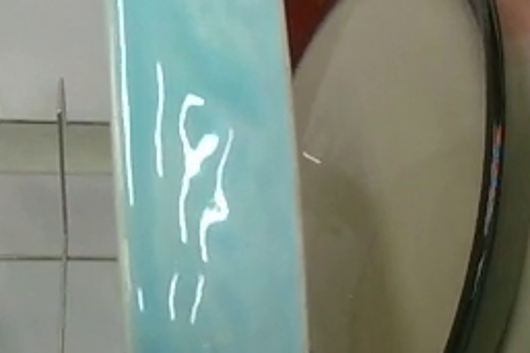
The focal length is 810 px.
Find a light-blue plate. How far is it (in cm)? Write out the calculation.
Pixel: (201, 56)
Edge pixels: (118, 204), (295, 193)
Size in pixels = √((295 - 118)² + (204 - 193)²) = 177 px
Actual size ≈ 1.6 cm
Depth = focal length · actual size / size in pixels = 810 · 1.6 / 177 = 7.3 cm
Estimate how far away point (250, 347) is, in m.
0.074
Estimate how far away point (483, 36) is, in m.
0.170
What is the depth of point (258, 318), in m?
0.074
